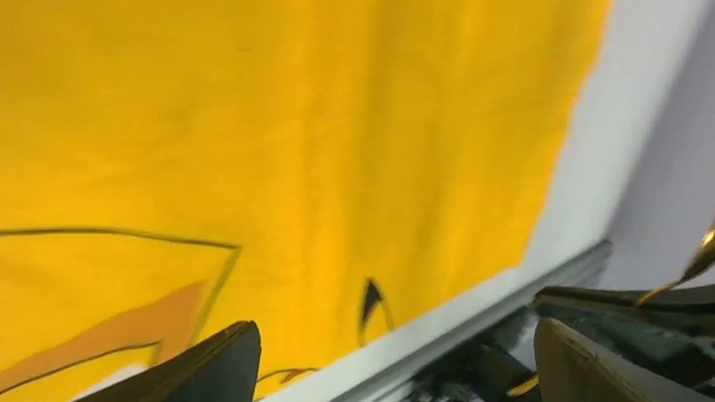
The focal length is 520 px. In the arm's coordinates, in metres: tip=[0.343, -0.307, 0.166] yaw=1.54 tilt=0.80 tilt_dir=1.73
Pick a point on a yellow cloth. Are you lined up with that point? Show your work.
Yellow cloth: at (214, 139)
Going straight down, the gripper lands at: (172, 162)
Gap right in the picture ≈ 0.021 m
Gap up in the picture ≈ 0.004 m
Picture right, in the arm's axes = (cos(yaw), sin(yaw)) = (cos(1.54), sin(1.54)) = (0.031, 1.000)
Picture up, in the arm's axes = (-sin(yaw), cos(yaw)) = (-1.000, 0.031)
Move = gap right × picture right + gap up × picture up = 0.021 × (0.031, 1.000) + 0.004 × (-1.000, 0.031) = (-0.003, 0.021) m
New position = tip + move = (0.343, -0.307) + (-0.003, 0.021) = (0.340, -0.286) m
Distance to move = √((-0.003)² + 0.021²) = 0.021 m
Lined up (within 0.02 m)? 0.021 ≥ 0.02, so no
